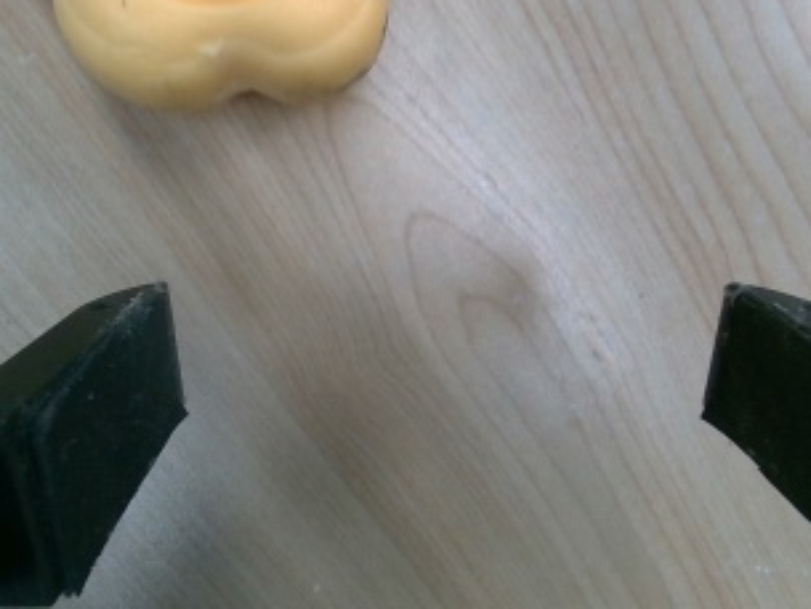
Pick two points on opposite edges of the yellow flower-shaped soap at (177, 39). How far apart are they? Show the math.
Physical size ≈ 4.8 cm
Endpoints: (67, 39), (381, 39)
Apparent size = 381 − 67 = 314 px
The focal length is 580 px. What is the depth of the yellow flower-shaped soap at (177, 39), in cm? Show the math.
Depth = focal length × physical size ÷ apparent size = 580 × 4.8 ÷ 314 = 8.9 cm
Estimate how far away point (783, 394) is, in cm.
7.4
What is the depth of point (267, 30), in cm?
8.7
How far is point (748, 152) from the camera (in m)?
0.135
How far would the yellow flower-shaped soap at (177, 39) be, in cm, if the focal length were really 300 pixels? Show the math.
Depth = focal length × physical size ÷ apparent size = 300 × 4.8 ÷ 314 = 4.6 cm
